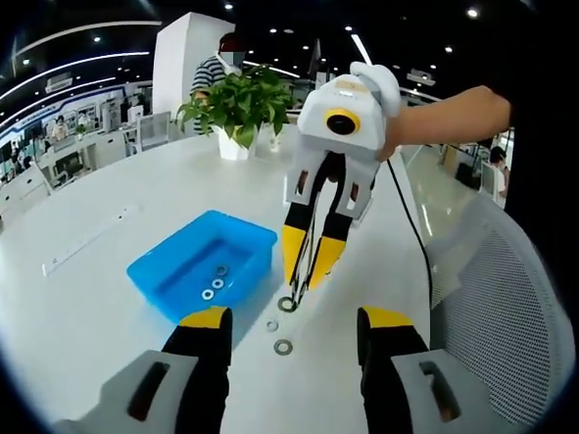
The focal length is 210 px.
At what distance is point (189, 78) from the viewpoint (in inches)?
91.06

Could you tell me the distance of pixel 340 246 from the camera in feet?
0.539

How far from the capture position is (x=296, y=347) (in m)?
0.187

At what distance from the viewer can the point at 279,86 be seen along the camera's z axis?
567 millimetres

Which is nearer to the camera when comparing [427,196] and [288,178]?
[288,178]

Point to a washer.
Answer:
(286, 305)

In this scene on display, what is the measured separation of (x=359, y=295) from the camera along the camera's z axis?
25.1cm

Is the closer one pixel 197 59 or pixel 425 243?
pixel 425 243

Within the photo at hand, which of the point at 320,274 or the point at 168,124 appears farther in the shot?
the point at 168,124

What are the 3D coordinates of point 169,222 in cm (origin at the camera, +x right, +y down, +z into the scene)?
(-23.2, 1.2, 35.5)

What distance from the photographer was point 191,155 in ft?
2.494

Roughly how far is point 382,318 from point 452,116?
0.274m

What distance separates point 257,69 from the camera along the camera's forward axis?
0.545m

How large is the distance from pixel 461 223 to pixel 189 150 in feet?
3.271

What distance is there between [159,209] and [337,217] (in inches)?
15.59

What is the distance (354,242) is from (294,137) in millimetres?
970

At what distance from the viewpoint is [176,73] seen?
7.217 feet

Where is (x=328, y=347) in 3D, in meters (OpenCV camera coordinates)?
(0.042, 0.140, 0.188)

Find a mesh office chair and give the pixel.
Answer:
(506, 305)
